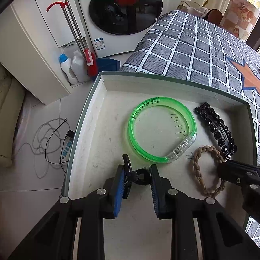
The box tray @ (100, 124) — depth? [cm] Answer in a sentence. The distance from the camera to the box tray @ (100, 124) is 15.3 centimetres.
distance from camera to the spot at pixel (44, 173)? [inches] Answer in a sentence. Along the camera's viewing axis, the spot at pixel (44, 173) is 27.5 inches out.
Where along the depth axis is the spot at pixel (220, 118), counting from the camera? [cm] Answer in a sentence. The spot at pixel (220, 118) appears at a camera distance of 13.3 centimetres.
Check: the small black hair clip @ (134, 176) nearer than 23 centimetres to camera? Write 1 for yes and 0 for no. 1
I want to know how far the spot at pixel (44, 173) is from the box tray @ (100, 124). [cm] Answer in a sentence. The vector from the spot at pixel (44, 173) to the box tray @ (100, 124) has a length of 85.8 centimetres.
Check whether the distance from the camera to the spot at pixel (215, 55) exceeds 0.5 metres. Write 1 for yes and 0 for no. 0
